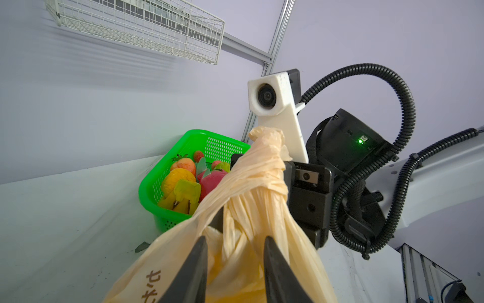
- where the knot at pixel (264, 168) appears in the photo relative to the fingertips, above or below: Above.
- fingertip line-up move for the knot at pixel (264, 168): 0.02 m to the right; 0.04 m up.
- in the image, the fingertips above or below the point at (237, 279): Above.
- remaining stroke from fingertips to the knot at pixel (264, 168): 0.02 m.
